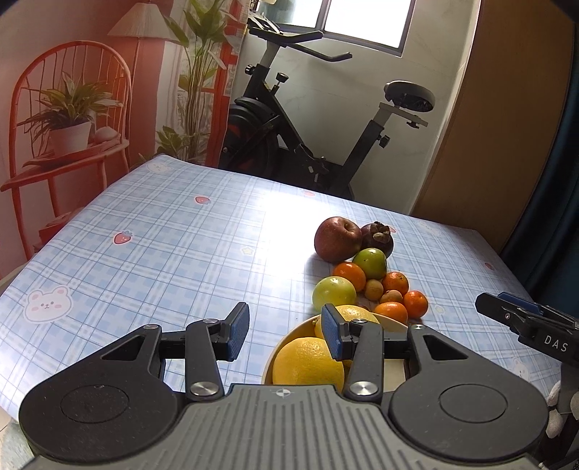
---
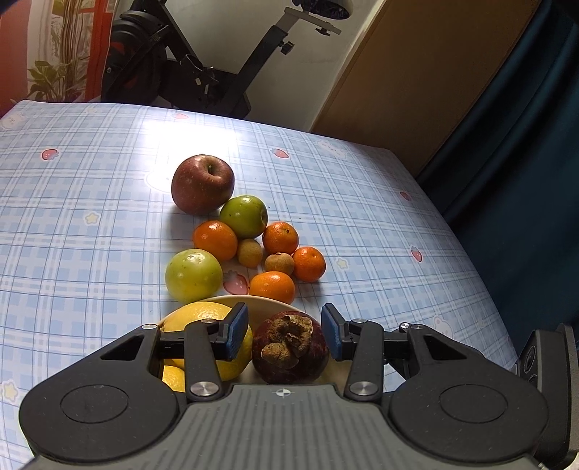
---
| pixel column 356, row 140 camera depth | 65 cm. |
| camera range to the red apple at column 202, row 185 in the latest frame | 24 cm. |
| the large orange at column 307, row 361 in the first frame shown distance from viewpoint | 18 cm. |
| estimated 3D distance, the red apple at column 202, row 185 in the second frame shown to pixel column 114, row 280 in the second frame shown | 12 cm. |
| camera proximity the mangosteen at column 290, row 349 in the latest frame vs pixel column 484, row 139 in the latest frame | The mangosteen at column 290, row 349 in the latest frame. |
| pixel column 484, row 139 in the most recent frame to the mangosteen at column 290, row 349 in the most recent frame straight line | 68 cm. |
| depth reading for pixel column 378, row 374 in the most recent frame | 7 cm. |
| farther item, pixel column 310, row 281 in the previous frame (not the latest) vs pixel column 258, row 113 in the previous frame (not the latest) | Pixel column 258, row 113 in the previous frame (not the latest). |
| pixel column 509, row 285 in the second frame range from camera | 42 cm. |
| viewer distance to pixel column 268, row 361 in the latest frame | 16 cm. |
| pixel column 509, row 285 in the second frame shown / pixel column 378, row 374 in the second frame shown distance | 57 cm. |
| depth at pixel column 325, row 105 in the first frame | 128 cm. |
